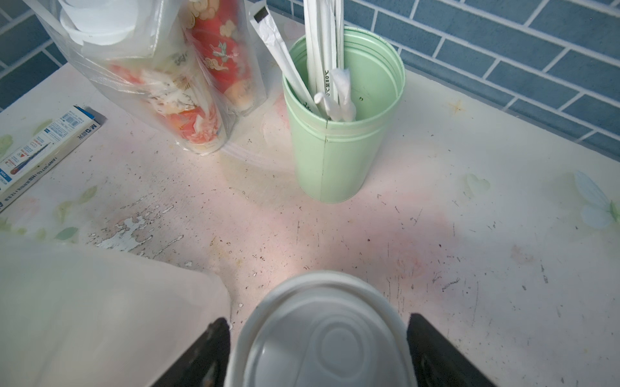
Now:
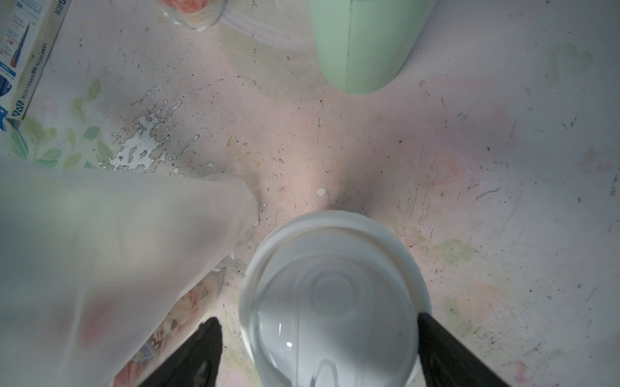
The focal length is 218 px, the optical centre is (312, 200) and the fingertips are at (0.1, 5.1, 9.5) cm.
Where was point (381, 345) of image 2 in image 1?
out of view
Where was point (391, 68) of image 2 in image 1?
[355, 185]
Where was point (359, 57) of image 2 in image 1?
[330, 176]
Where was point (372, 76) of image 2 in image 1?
[340, 190]
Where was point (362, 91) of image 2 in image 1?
[334, 200]
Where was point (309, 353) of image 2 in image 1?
out of view
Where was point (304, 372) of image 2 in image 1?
out of view
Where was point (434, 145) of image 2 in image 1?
[397, 243]
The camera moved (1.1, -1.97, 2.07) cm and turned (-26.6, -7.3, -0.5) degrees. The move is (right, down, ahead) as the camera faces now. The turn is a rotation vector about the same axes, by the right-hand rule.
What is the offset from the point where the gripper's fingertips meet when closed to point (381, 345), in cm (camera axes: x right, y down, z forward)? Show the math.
Same point in image 1: out of view, so can't triangulate
Depth: about 8.5 cm
Right of the camera: about 2.7 cm
Down from the camera: about 5.3 cm
Offset = (right, down, depth) - fingertips = (2.7, 5.3, 8.5) - (0.1, 5.1, 9.5) = (2.6, 0.2, -1.0) cm
Is that point where the fingertips would close? maybe
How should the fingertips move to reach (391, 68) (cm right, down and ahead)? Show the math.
Same point in image 1: (355, 185)
Lens distortion: small
Corrected for the turn = (355, 185) rotated by (26.6, 7.3, 0.5) degrees = (396, 69)
Shift in x = 396 - 391 = 5 px, too small to triangulate
Depth: about 21.5 cm
Right of the camera: about 7.8 cm
Down from the camera: about -12.2 cm
Offset = (right, down, depth) - fingertips = (7.8, -12.2, 21.5) - (0.1, 5.1, 9.5) = (7.7, -17.3, 12.0) cm
Is that point where the fingertips would close? no
